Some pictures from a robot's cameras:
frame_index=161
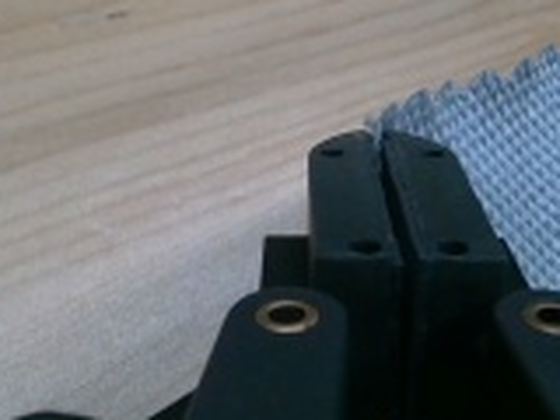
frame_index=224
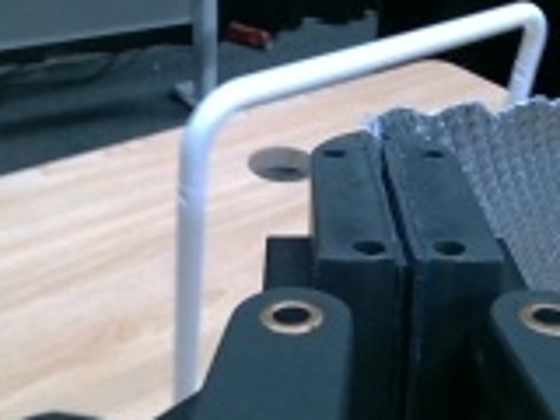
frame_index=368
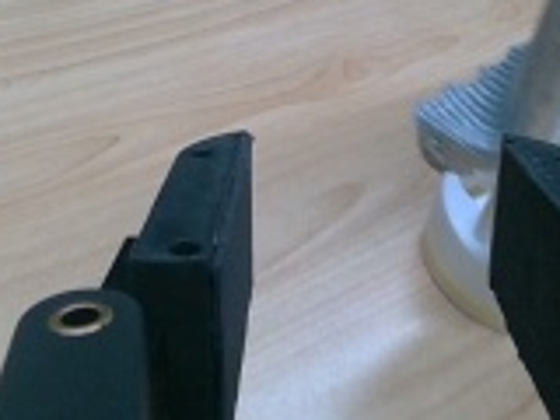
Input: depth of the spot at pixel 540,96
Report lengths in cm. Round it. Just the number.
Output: 18
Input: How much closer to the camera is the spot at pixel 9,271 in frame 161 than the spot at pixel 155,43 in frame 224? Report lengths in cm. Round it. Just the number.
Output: 212
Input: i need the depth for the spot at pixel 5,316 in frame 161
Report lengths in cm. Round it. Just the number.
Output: 13
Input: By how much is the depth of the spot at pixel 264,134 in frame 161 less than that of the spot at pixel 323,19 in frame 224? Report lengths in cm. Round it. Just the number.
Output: 242
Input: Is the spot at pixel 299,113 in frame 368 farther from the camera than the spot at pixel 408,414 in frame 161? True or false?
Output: True
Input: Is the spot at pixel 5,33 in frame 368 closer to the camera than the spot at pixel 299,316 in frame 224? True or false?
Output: False
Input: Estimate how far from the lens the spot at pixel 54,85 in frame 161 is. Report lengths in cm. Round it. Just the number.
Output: 17
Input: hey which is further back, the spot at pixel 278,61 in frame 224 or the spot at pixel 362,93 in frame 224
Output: spot at pixel 278,61 in frame 224
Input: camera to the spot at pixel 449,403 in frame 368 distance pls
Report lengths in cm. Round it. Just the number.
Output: 22
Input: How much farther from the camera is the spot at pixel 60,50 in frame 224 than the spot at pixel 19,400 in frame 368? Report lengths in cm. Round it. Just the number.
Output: 205
